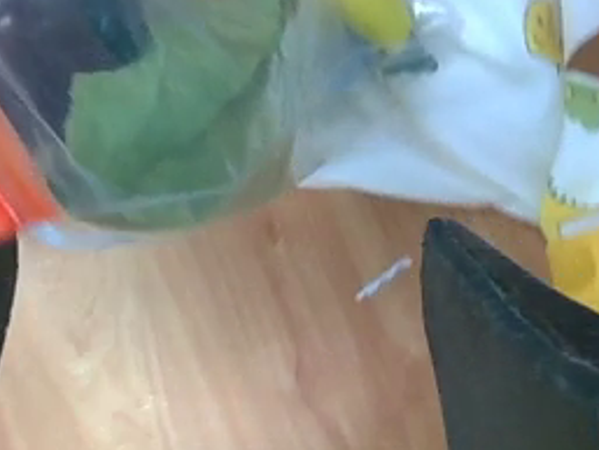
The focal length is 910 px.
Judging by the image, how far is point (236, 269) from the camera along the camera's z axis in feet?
1.212

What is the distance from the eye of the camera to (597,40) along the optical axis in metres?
0.319

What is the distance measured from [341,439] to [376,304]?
5.3 centimetres

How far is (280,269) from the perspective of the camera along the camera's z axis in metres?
0.367

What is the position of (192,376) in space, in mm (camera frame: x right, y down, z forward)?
(-43, 59, 367)

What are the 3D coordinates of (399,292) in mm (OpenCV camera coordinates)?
(39, 25, 360)

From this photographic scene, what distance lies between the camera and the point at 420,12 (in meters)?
0.316

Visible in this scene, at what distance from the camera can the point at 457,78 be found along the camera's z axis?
0.318m

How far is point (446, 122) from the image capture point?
13.01 inches

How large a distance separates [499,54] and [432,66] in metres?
0.024

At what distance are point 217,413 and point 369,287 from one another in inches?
3.03

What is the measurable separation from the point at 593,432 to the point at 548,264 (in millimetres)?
280

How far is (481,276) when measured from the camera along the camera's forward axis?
0.119 metres

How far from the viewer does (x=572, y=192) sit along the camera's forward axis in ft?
1.069

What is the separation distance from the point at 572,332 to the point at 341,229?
267 millimetres

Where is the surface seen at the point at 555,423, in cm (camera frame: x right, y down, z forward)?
(2.4, 1.9, 9.0)

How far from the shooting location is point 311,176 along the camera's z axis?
336mm
